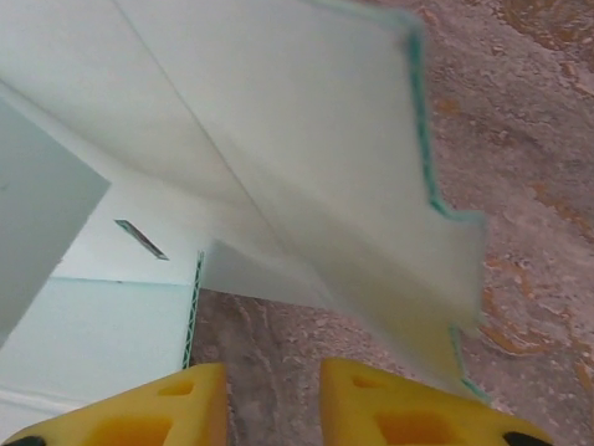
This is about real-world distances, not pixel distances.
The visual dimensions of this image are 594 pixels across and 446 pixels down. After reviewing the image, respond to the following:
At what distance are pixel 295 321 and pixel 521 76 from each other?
0.431 ft

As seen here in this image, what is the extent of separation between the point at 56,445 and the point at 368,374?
49mm

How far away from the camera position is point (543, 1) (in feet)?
0.627

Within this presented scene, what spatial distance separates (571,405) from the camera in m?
0.179

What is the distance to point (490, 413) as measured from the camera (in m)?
0.072

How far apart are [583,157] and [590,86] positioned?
27mm

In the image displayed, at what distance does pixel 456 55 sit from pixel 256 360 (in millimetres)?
149

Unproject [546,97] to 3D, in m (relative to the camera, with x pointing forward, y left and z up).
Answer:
(0.188, -0.095, 0.048)

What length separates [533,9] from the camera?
0.192 metres

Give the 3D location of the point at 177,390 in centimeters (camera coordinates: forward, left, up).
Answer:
(8.0, 2.0, -2.8)

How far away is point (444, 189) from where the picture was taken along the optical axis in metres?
0.193

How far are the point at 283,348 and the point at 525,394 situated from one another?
0.090 metres

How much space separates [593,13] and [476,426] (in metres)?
0.184

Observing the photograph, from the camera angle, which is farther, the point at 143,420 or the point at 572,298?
the point at 572,298

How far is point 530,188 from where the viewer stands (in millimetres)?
187

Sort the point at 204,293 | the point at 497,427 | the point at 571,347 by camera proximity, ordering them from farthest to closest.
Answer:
the point at 204,293, the point at 571,347, the point at 497,427

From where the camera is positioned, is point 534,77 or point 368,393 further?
point 534,77

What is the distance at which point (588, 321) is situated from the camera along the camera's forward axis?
0.180 meters

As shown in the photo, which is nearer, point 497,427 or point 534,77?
point 497,427

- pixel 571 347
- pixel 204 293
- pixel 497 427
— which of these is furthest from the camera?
pixel 204 293

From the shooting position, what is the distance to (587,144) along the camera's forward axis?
184mm

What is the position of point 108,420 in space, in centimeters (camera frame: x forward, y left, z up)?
(7.1, 2.8, -2.9)

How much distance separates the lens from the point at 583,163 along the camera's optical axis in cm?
18.4
